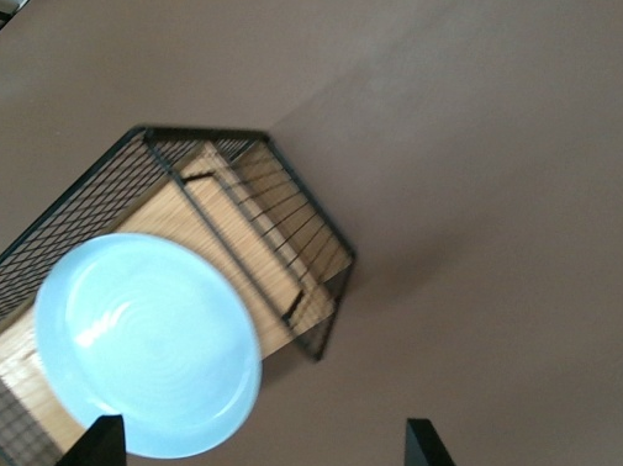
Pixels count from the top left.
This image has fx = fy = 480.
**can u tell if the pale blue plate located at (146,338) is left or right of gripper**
left

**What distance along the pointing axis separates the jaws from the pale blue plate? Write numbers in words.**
one hundred sixty-three millimetres

